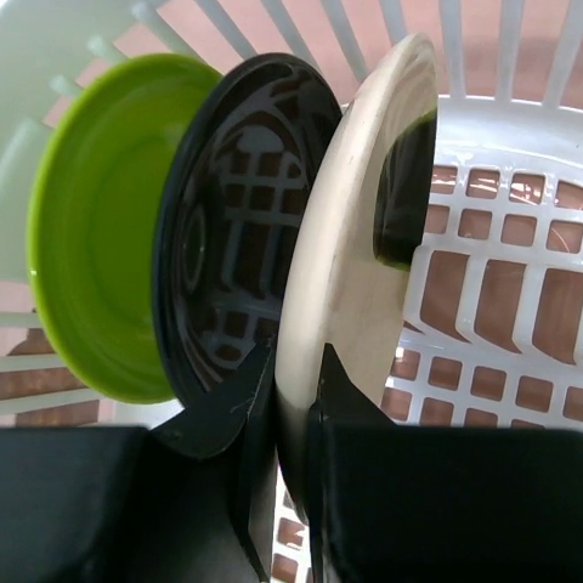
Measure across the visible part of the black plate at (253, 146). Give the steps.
True size ≈ 12.1 cm
Edges: (179, 397), (281, 55)
Apparent size = √((281 - 179)² + (397 - 55)²) = 357 px
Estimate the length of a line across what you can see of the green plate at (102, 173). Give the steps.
True size ≈ 12.1 cm
Edges: (89, 386), (137, 59)
Apparent size = √((137 - 89)² + (386 - 59)²) = 331 px
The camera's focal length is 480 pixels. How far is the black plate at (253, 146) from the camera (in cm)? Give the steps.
Distance = focal length · true size / apparent size = 480 · 12.1 / 357 = 16.3 cm
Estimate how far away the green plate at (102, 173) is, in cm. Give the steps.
Distance = focal length · true size / apparent size = 480 · 12.1 / 331 = 17.5 cm
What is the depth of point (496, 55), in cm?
19.5
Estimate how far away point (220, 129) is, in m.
0.147
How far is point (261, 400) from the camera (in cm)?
9.4
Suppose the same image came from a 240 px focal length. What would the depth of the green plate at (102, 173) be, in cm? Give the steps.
Distance = focal length · true size / apparent size = 240 · 12.1 / 331 = 8.8 cm
